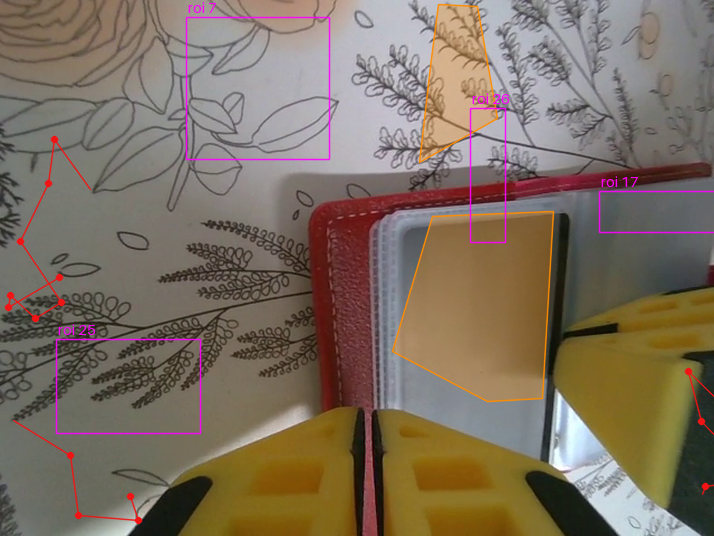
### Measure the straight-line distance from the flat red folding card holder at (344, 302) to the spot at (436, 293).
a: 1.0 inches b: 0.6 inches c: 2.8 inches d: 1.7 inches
a

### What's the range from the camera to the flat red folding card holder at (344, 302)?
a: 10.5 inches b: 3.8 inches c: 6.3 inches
b

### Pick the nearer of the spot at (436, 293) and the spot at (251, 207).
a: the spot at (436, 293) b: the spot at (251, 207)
b

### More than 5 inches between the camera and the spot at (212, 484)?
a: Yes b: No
b

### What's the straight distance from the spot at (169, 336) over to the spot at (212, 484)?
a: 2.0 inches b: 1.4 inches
b

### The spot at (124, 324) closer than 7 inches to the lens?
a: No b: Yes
b

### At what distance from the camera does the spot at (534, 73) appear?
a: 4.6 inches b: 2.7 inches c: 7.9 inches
a

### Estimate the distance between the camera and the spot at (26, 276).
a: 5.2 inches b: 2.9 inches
b

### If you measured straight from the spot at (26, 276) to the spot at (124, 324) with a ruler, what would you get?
0.7 inches

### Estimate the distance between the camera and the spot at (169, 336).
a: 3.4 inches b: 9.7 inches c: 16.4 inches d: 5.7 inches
a

